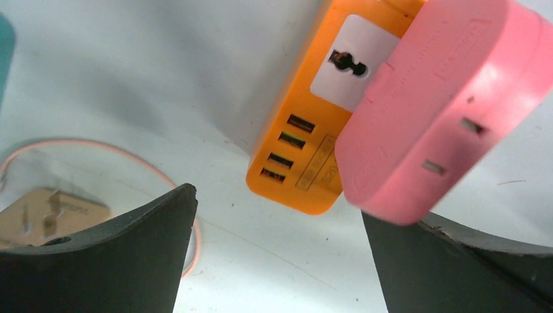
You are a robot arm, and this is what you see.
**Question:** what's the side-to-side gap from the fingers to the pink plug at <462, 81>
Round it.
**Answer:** Right: 0.04 meters.

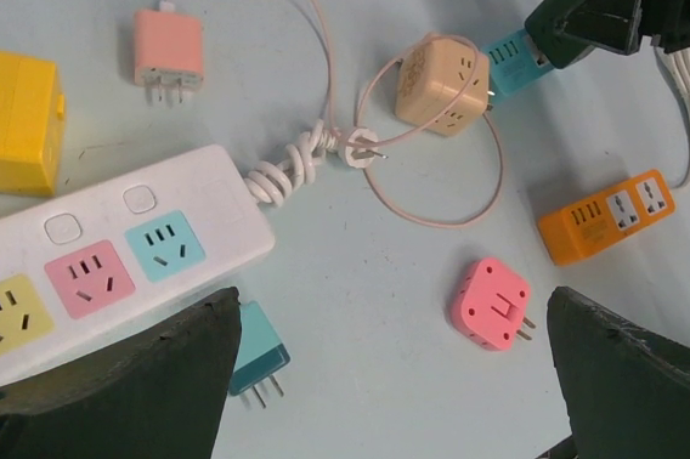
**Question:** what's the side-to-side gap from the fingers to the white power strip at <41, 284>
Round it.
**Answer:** Left: 0.18 meters.

